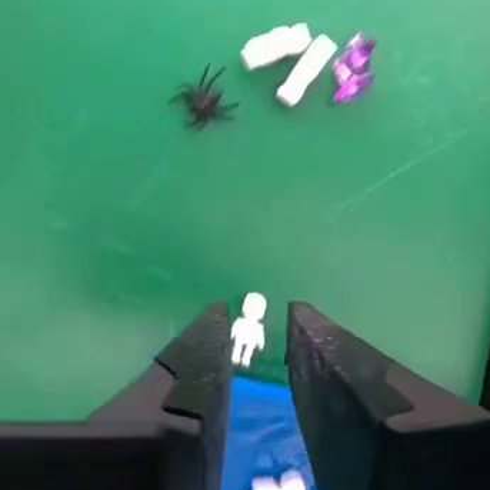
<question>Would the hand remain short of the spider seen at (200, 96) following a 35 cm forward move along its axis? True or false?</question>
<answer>False.</answer>
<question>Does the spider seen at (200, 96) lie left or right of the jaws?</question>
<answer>Left.</answer>
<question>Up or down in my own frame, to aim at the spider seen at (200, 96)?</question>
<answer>Up.</answer>
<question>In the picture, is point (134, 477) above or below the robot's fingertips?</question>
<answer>Below.</answer>
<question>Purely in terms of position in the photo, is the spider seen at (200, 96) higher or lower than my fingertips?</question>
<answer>Higher.</answer>
